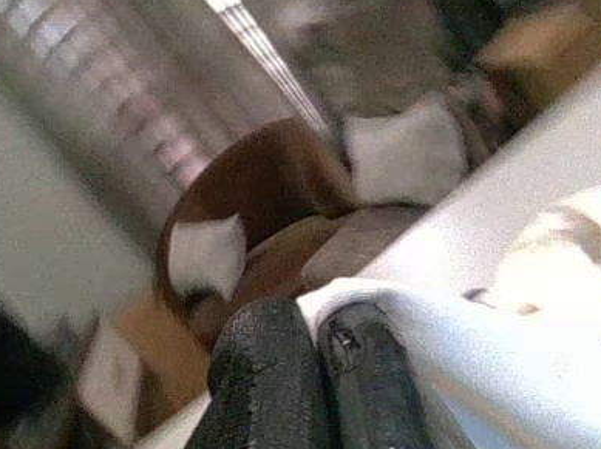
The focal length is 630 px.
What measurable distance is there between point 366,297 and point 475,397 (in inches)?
0.84

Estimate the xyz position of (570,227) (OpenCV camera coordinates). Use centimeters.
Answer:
(18.9, 0.3, 45.5)

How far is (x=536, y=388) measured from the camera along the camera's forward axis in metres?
0.088

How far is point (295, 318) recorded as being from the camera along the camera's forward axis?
0.087m

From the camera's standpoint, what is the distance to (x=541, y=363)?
0.089 metres

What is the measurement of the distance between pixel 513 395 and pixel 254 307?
0.039 m

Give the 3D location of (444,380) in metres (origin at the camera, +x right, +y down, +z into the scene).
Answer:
(0.021, 0.023, 0.092)

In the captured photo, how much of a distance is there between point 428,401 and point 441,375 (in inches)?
0.99

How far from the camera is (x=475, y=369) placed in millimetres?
91

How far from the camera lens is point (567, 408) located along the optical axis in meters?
0.087

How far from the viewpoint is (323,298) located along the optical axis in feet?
0.301

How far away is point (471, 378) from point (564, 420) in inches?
0.52

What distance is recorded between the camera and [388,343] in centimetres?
7.8

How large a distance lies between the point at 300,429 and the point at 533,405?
0.041m

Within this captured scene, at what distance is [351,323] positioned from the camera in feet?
0.275

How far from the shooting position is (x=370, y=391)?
0.068 meters

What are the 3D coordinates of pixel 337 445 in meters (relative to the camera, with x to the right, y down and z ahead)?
(0.004, 0.023, 0.065)
